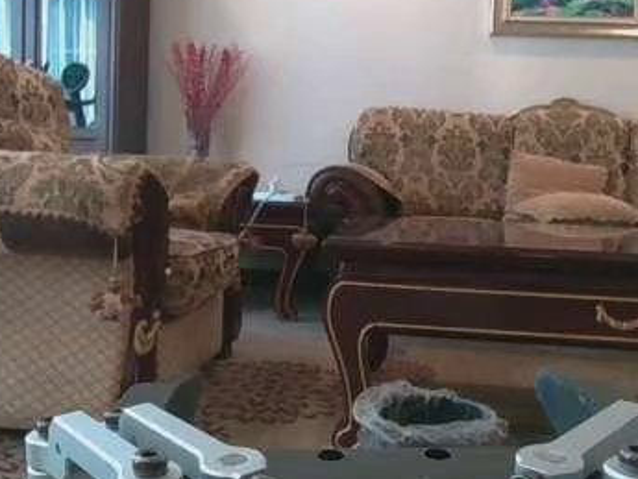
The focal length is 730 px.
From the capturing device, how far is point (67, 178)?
4.816 feet

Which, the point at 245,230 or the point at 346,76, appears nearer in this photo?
the point at 245,230

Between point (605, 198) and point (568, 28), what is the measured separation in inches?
44.88

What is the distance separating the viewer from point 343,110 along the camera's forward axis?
3792 mm

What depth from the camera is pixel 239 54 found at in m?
3.840

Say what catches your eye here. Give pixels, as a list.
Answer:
- trash bin [424,413]

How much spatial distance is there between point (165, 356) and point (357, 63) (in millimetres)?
2321

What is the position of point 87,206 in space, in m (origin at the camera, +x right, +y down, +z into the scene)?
(-0.458, -0.066, 1.445)

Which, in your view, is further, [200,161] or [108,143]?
[108,143]

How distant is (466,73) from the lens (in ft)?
12.105

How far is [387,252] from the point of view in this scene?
1645 millimetres

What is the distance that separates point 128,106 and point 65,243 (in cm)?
234.5

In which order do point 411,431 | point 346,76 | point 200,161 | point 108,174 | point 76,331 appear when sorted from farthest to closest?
point 346,76 > point 200,161 > point 76,331 > point 108,174 > point 411,431

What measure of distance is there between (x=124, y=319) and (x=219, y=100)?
2318mm

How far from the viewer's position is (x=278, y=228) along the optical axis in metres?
3.059

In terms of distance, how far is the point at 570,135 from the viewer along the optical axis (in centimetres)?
338.3

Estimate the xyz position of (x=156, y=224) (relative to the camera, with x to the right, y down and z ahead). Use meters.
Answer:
(-0.374, -0.035, 1.678)

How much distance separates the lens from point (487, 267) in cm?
164.1
